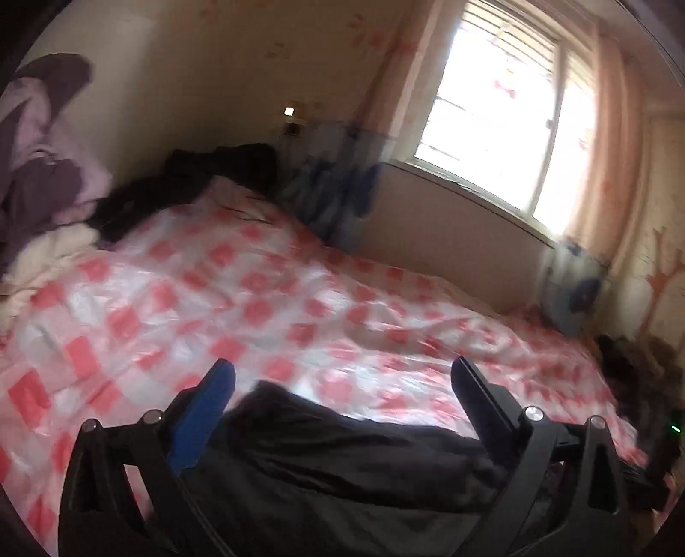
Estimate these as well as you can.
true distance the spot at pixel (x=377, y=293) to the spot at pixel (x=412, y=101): 770 mm
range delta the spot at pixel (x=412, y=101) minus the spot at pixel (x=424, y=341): 171 mm
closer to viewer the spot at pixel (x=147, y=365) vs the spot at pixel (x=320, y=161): the spot at pixel (x=147, y=365)
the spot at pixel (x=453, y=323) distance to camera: 730 mm
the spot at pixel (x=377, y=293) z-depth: 742 mm
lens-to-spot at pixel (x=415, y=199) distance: 943 mm
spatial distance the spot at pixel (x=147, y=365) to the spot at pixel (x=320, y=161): 792 mm
